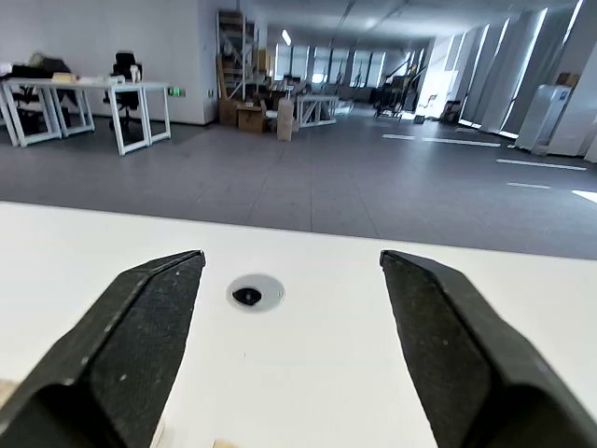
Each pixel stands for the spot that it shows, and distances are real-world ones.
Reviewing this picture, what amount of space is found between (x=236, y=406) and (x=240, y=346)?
0.06 metres

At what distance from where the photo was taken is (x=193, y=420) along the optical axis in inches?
8.21

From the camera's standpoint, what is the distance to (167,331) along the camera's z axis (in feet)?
0.25

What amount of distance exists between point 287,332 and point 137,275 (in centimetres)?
24.2

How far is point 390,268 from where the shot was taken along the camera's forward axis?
9.3cm

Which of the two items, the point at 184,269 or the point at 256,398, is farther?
the point at 256,398

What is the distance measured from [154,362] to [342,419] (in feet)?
0.63

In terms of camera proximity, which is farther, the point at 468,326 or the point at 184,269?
the point at 184,269

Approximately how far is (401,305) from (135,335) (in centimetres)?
7.0

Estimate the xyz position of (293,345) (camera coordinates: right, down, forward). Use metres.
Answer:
(-0.001, 0.101, 0.278)

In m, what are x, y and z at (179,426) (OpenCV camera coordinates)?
(-0.083, 0.132, 0.204)

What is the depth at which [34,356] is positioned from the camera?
251mm

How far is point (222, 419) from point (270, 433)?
0.04 metres

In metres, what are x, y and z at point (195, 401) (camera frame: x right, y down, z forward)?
(-0.077, 0.124, 0.222)

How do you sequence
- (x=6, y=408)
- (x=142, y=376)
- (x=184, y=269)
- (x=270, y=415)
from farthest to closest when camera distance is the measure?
1. (x=270, y=415)
2. (x=184, y=269)
3. (x=142, y=376)
4. (x=6, y=408)

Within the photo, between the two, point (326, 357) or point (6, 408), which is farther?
point (326, 357)

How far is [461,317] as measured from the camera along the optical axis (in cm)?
5.9

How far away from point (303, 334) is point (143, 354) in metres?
0.24

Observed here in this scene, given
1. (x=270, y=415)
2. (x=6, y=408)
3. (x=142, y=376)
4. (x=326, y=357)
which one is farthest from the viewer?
(x=326, y=357)

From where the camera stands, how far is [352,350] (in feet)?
0.91

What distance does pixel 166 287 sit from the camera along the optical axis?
76 mm

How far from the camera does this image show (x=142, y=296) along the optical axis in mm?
66

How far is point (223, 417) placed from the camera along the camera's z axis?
0.21 m
